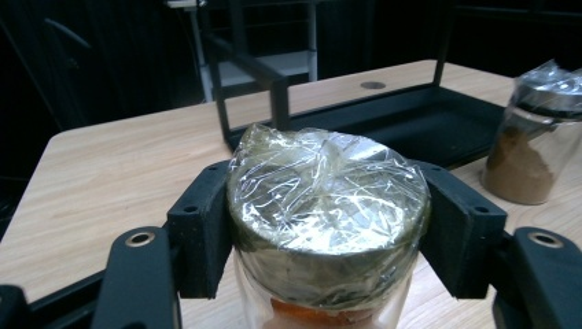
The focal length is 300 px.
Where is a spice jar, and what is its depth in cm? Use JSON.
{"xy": [536, 144], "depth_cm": 22.4}
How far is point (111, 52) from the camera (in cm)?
169.7
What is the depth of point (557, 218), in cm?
23.6
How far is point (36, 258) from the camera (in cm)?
22.2
